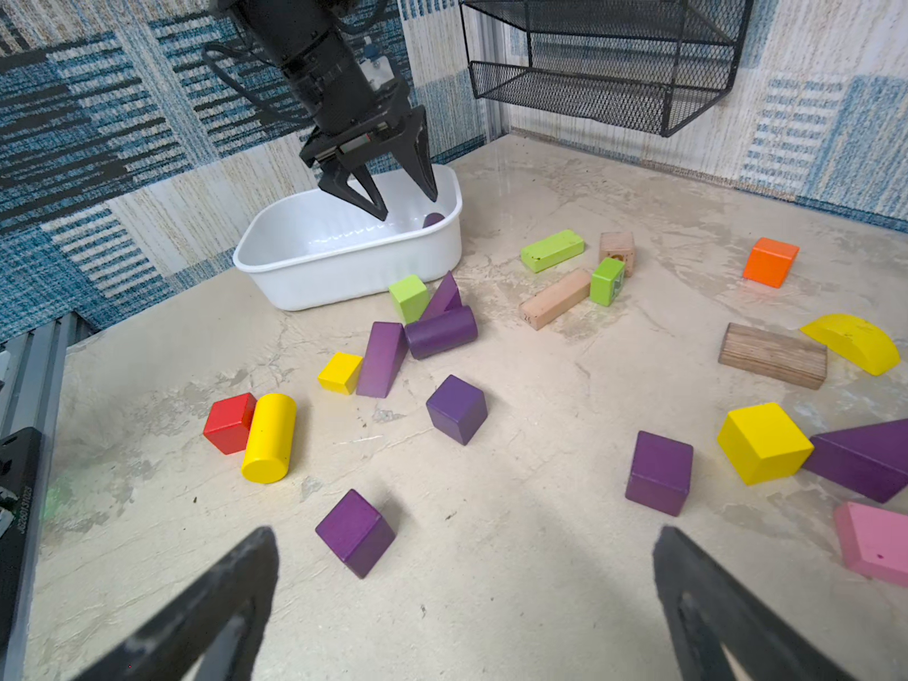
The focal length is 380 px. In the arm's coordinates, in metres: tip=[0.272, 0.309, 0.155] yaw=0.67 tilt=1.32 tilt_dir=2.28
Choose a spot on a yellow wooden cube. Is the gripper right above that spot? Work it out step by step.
Yellow wooden cube: at (766, 445)
Spot straight below the gripper: (513, 679)
Error right in the image ≈ 0.151 m
Error up in the image ≈ 0.087 m
Image right, in the arm's axes = (cos(yaw), sin(yaw)) = (cos(0.67), sin(0.67)) = (0.784, 0.621)
Image up, in the arm's axes = (-sin(yaw), cos(yaw)) = (-0.621, 0.784)
Move = error right × image right + error up × image up = 0.151 × (0.784, 0.621) + 0.087 × (-0.621, 0.784) = (0.064, 0.162) m
Goal = tip + move = (0.272, 0.309) + (0.064, 0.162) = (0.336, 0.471) m
Distance to move = √(0.064² + 0.162²) = 0.174 m
Lined up (within 0.02 m)? 0.174 ≥ 0.02, so no
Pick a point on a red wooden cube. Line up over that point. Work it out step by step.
Red wooden cube: at (232, 412)
Spot straight below the gripper: (513, 679)
Error right in the image ≈ -0.203 m
Error up in the image ≈ 0.149 m
Image right, in the arm's axes = (cos(yaw), sin(yaw)) = (cos(0.67), sin(0.67)) = (0.784, 0.621)
Image up, in the arm's axes = (-sin(yaw), cos(yaw)) = (-0.621, 0.784)
Move = error right × image right + error up × image up = -0.203 × (0.784, 0.621) + 0.149 × (-0.621, 0.784) = (-0.252, -0.009) m
Goal = tip + move = (0.272, 0.309) + (-0.252, -0.009) = (0.020, 0.300) m
Distance to move = √((-0.252)² + (-0.009)²) = 0.252 m
Lined up to begin with (within 0.02 m)? 0.252 ≥ 0.02, so no
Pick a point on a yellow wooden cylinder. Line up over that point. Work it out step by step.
Yellow wooden cylinder: at (267, 459)
Spot straight below the gripper: (513, 679)
Error right in the image ≈ -0.160 m
Error up in the image ≈ 0.110 m
Image right, in the arm's axes = (cos(yaw), sin(yaw)) = (cos(0.67), sin(0.67)) = (0.784, 0.621)
Image up, in the arm's axes = (-sin(yaw), cos(yaw)) = (-0.621, 0.784)
Move = error right × image right + error up × image up = -0.160 × (0.784, 0.621) + 0.110 × (-0.621, 0.784) = (-0.194, -0.013) m
Goal = tip + move = (0.272, 0.309) + (-0.194, -0.013) = (0.078, 0.296) m
Distance to move = √((-0.194)² + (-0.013)²) = 0.194 m
Lined up to begin with (within 0.02 m)? 0.194 ≥ 0.02, so no
